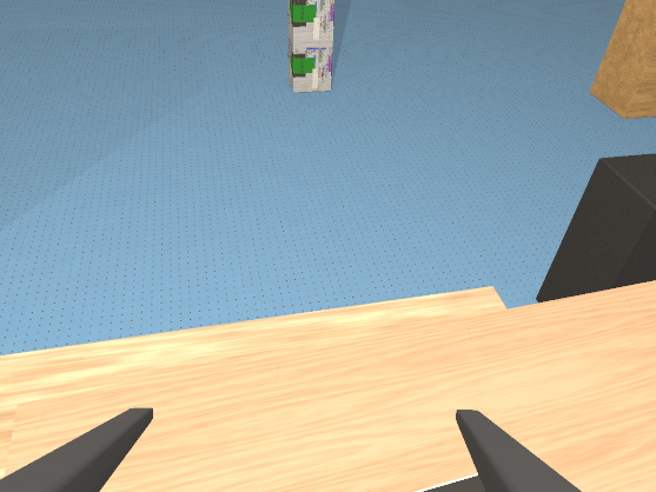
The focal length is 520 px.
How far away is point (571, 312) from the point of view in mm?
447

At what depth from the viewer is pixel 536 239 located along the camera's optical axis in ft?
5.601

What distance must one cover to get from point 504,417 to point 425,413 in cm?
5.7

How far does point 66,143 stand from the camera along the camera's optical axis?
2023 millimetres

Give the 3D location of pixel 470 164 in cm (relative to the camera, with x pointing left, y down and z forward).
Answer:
(-56.4, -32.3, 204.5)

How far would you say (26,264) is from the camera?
1523 mm

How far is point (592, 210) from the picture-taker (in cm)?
122.1

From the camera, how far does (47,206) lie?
5.666 feet

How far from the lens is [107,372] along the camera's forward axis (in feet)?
1.263

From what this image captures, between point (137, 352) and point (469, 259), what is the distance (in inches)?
53.30

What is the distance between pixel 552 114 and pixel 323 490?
8.065 ft

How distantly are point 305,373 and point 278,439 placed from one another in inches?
2.20

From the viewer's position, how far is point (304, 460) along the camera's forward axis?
0.338 metres

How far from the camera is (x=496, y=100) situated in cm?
249.2

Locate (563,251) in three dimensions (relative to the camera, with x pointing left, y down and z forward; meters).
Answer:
(-0.619, 0.014, 1.346)

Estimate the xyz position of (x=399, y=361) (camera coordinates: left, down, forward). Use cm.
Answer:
(-5.6, 9.0, 40.1)

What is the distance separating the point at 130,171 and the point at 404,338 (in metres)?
1.704

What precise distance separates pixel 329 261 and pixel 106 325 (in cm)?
63.6
